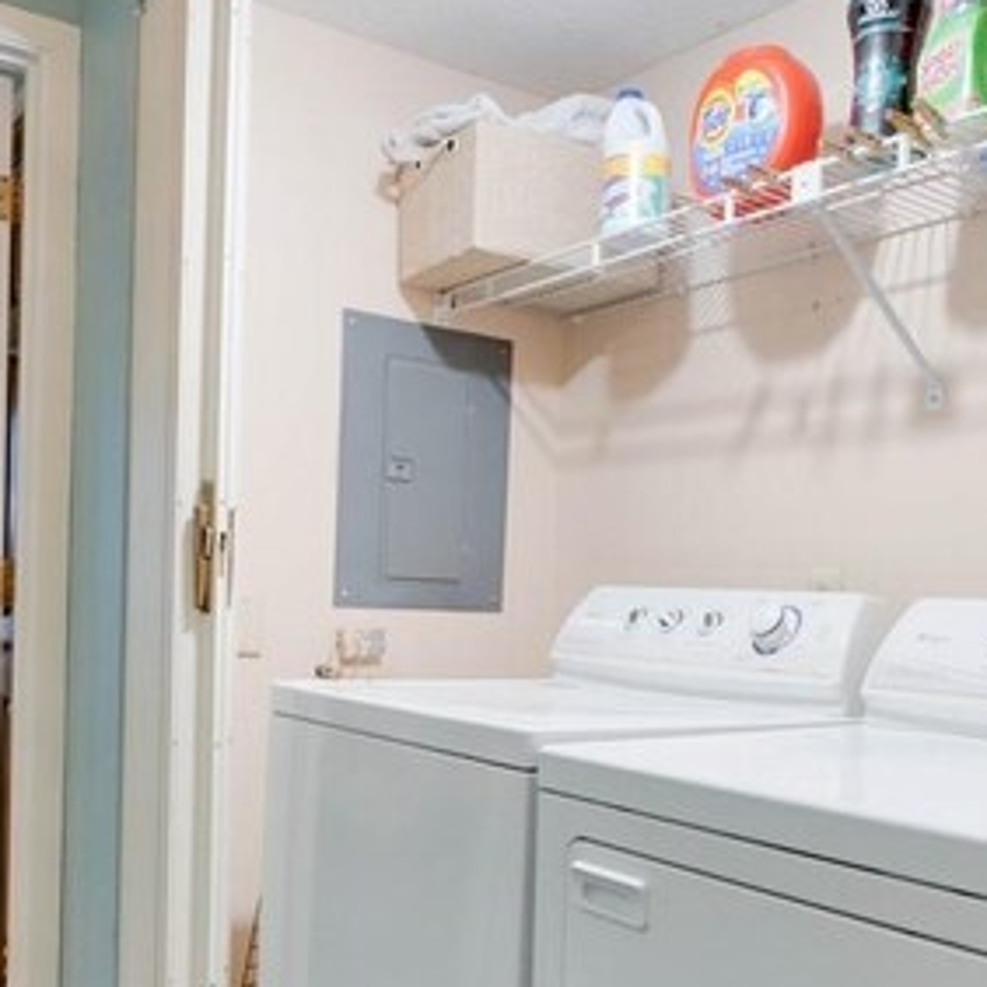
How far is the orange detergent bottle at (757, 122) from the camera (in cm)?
185.1
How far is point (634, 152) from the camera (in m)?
1.978
